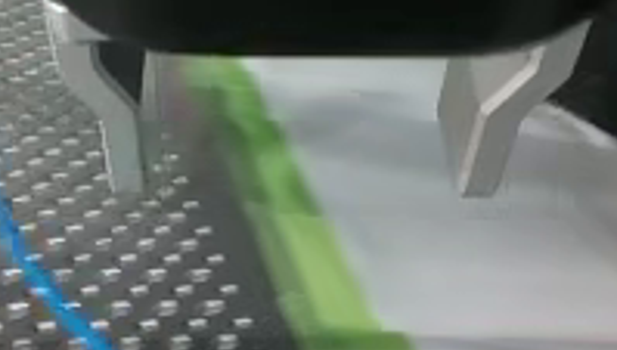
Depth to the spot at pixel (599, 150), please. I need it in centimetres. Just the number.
68.4

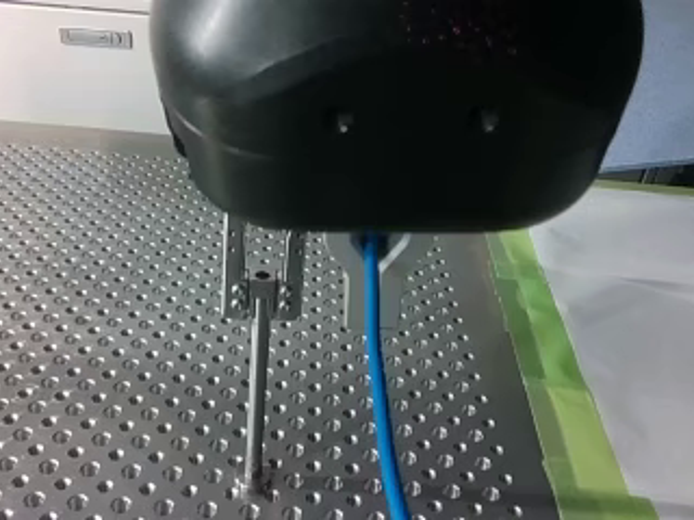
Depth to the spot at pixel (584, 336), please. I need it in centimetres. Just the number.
47.0

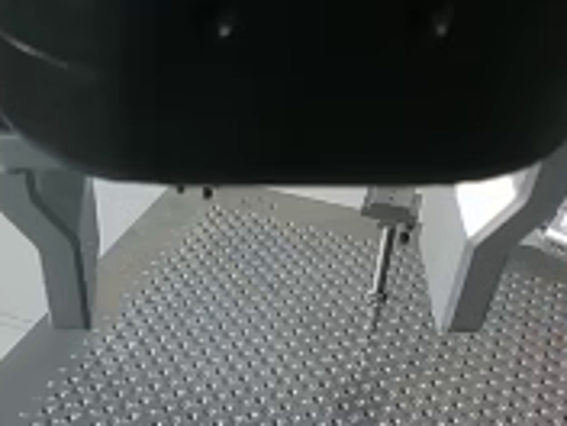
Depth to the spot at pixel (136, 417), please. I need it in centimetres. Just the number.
70.7

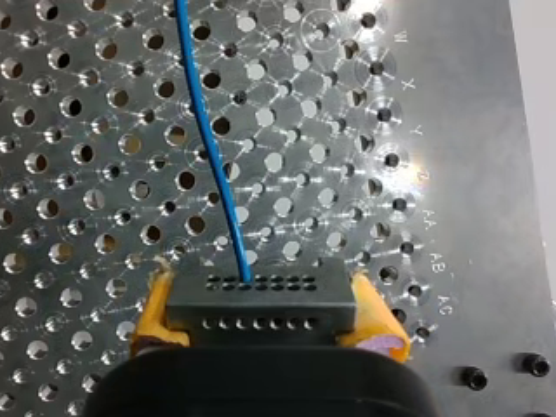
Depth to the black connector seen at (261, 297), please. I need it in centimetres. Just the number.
11.0

